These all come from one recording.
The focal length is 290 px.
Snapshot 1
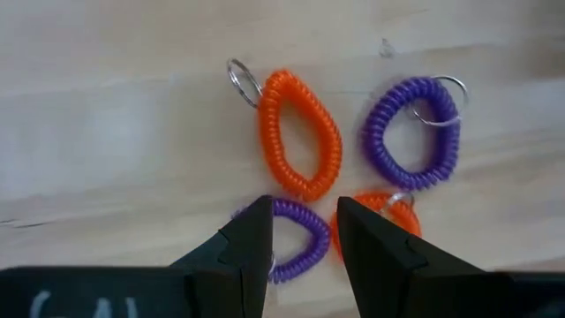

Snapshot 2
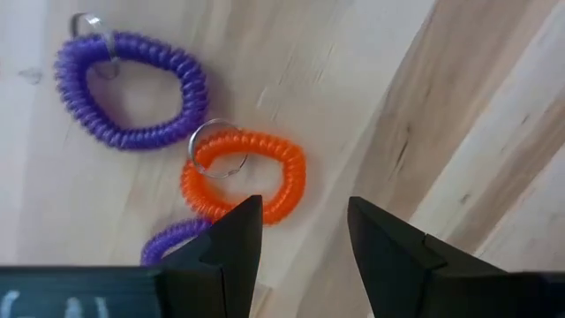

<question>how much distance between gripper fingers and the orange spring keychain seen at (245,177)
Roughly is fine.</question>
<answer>around 0.04 m</answer>
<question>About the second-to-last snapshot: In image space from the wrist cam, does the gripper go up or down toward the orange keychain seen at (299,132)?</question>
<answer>up</answer>
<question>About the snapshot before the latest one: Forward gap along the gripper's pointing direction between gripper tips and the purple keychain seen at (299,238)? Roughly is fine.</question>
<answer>around 0.04 m</answer>
